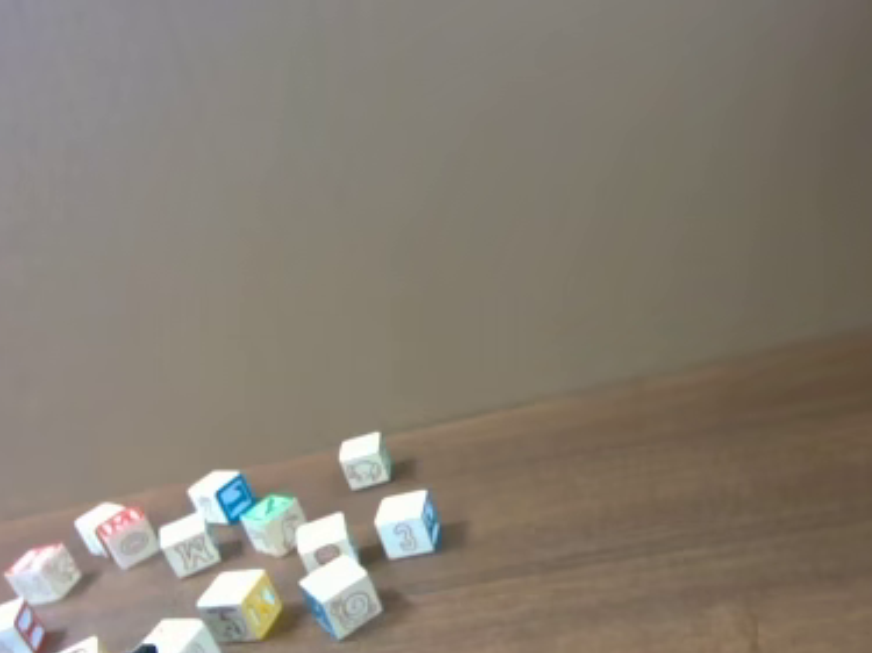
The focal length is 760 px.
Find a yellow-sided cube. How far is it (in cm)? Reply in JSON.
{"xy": [238, 603], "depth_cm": 41.6}
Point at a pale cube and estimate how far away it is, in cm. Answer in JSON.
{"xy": [340, 593], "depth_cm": 40.4}
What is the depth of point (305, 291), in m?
0.598
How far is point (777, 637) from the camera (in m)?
0.334
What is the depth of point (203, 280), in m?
0.594
